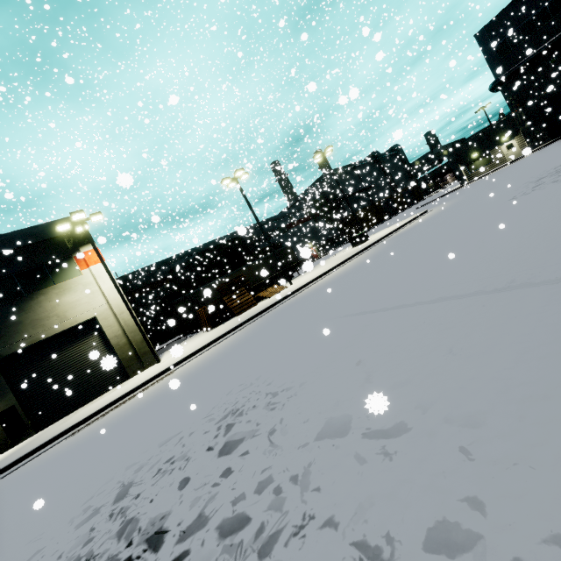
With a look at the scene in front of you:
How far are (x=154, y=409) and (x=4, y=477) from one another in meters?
6.84

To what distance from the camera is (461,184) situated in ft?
131

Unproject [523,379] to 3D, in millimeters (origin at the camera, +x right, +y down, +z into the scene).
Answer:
(2146, 870, 2475)

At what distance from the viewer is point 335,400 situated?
3678 mm

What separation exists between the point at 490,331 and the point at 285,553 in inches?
124

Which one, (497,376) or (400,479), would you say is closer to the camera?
(400,479)

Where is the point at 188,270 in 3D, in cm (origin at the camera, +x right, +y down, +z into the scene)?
(-1142, -124, 3462)

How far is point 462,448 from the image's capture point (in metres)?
2.14

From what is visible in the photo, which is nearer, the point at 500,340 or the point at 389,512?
the point at 389,512

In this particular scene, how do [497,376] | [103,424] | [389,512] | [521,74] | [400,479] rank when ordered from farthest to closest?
1. [521,74]
2. [103,424]
3. [497,376]
4. [400,479]
5. [389,512]

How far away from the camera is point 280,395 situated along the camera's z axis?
184 inches

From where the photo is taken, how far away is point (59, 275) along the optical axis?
17344 mm

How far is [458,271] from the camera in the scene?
6.11 m

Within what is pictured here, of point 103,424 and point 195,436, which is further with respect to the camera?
point 103,424

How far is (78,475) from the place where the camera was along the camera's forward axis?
6.01 meters

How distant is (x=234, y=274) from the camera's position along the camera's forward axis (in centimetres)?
2991

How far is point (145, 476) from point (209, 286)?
2461 centimetres

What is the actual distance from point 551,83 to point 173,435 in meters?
46.1

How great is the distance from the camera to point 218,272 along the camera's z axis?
112 feet

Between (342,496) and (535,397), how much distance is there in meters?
1.74

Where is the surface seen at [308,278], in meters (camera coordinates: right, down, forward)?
(2.10, -0.16, 20.67)

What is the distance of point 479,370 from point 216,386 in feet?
19.5

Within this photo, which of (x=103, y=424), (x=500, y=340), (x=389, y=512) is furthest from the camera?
(x=103, y=424)
